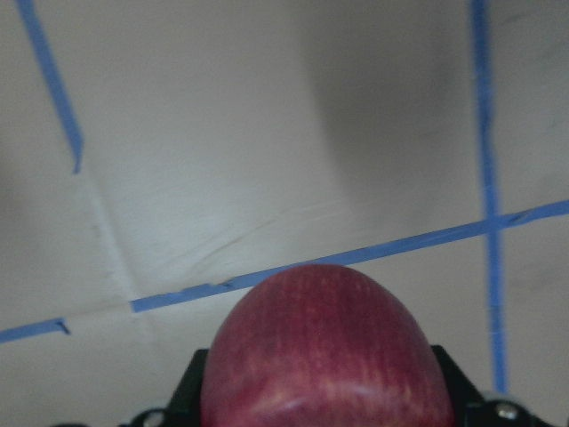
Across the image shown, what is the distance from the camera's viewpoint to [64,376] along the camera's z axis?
0.311 m

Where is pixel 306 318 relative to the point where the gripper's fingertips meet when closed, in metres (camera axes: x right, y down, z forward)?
(-0.006, -0.029, -0.040)

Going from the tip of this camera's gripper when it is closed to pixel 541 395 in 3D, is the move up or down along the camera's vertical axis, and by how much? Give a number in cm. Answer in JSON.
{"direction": "down", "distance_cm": 8.3}

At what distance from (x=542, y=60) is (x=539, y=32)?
0.053 feet

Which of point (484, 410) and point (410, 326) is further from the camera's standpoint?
point (410, 326)

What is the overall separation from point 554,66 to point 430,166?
0.088m

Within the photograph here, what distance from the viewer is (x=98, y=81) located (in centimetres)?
24.0

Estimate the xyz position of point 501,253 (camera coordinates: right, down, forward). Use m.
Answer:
(0.143, 0.029, 0.276)

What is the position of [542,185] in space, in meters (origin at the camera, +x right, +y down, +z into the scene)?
(0.161, -0.016, 0.260)

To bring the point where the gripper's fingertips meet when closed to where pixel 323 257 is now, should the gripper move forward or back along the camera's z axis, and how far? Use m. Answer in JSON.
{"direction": "forward", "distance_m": 0.118}

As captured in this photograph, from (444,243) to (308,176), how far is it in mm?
102

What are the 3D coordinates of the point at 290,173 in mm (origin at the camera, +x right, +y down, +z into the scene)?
(0, -23, 259)

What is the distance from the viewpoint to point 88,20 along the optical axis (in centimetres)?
22.9

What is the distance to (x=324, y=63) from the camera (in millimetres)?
237

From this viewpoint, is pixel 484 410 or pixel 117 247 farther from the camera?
pixel 117 247

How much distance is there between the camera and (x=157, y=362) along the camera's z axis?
1.005ft

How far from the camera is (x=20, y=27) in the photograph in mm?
231

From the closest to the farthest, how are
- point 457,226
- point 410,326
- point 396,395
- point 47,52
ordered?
point 396,395 < point 410,326 < point 47,52 < point 457,226

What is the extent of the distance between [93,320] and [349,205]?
20.0 cm

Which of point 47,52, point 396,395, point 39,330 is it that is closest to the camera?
point 396,395

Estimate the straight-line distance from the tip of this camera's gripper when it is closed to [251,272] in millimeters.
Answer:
129

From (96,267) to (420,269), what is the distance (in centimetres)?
22.2

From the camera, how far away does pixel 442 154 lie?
254 mm

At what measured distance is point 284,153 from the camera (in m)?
0.254

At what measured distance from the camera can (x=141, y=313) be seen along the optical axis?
29.2 cm

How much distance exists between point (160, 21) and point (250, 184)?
10.6 cm
